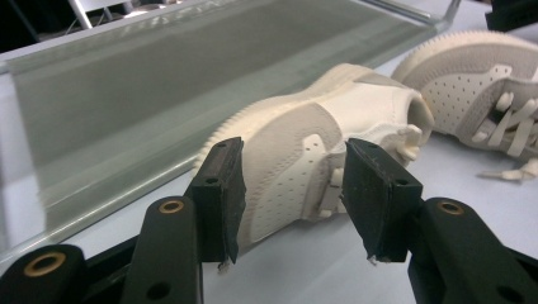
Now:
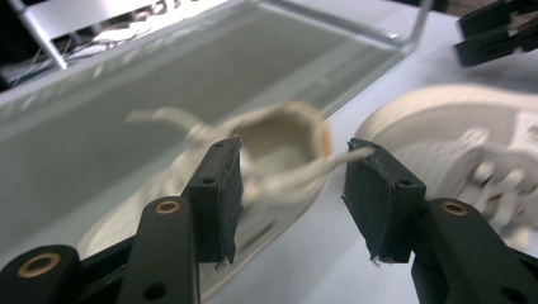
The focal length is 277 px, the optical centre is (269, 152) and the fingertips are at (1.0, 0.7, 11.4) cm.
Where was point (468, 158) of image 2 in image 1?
[494, 88]
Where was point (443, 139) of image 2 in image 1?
[474, 72]
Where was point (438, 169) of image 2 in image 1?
[467, 97]
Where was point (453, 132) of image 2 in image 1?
[483, 66]
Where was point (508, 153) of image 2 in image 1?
[530, 83]
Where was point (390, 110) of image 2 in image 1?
[425, 50]
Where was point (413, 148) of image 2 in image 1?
[446, 79]
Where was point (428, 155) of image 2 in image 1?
[459, 85]
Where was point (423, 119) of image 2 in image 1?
[455, 55]
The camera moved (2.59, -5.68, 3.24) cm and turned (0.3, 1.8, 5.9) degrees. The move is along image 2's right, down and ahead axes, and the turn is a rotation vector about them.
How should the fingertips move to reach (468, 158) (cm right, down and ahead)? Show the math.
Match in image 1: (494, 88)
Lens distortion: small
Without the rotation = (494, 88) rotated by (-0.3, -1.8, -5.9) degrees = (472, 69)
Parallax in y = 69 − 158 = -89 px
Pixels from centre = 69 − 152 = -83 px
Depth = (focal length × move down − pixels from centre × move ahead) ÷ parallax = (277 × (-5.68) − (-83) × 3.24) ÷ (-89) = (-1573.36 − (-268.92)) ÷ (-89) = -1304.44 ÷ (-89) = 14.7 cm
Right of the camera ≈ 10.8 cm
Down from the camera ≈ 0.4 cm
Offset = (right, down, depth) − fingertips = (10.8, 0.4, 14.7) − (1.0, 0.7, 11.4) = (9.8, -0.3, 3.3) cm
Would the fingertips close on that exact spot? no
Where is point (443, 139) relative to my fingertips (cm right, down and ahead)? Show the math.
Match in image 1: (474, 72)
Lens distortion: small
Without the rotation = (474, 72) rotated by (-0.3, -1.8, -5.9) degrees = (452, 56)
Parallax in y = 56 − 139 = -83 px
Pixels from centre = 56 − 152 = -96 px
Depth = (focal length × move down − pixels from centre × move ahead) ÷ parallax = (277 × (-5.68) − (-96) × 3.24) ÷ (-83) = (-1573.36 − (-311.04)) ÷ (-83) = -1262.32 ÷ (-83) = 15.2 cm
Right of the camera ≈ 9.7 cm
Down from the camera ≈ -0.7 cm
Offset = (right, down, depth) − fingertips = (9.7, -0.7, 15.2) − (1.0, 0.7, 11.4) = (8.7, -1.4, 3.8) cm
Would the fingertips close on that exact spot? no
